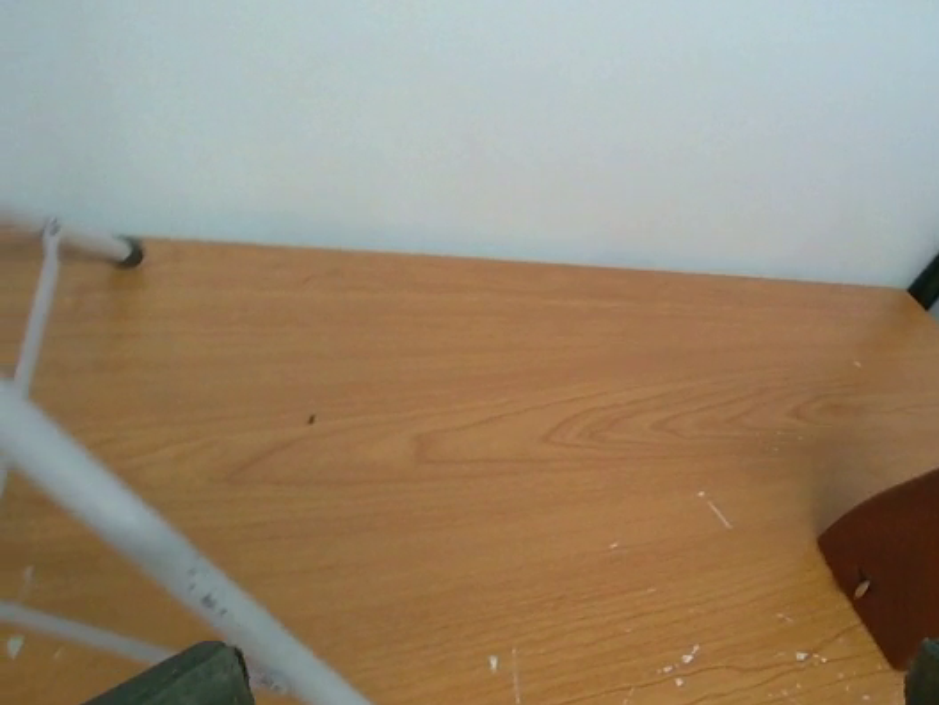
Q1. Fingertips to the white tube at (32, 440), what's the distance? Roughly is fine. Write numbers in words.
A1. fifteen centimetres

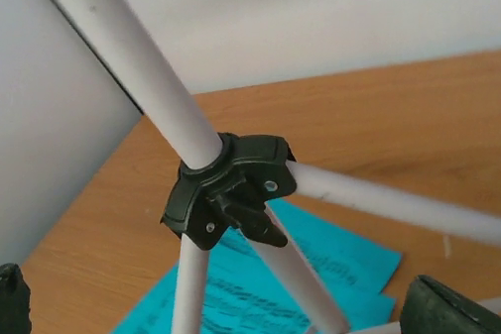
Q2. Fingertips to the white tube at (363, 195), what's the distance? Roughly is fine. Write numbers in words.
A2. ten centimetres

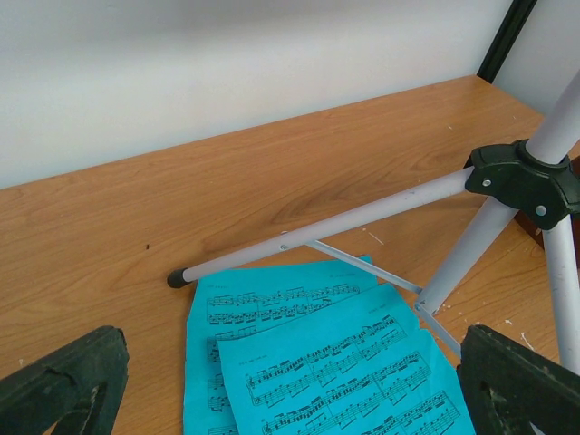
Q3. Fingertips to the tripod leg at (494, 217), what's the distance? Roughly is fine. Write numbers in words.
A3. nineteen centimetres

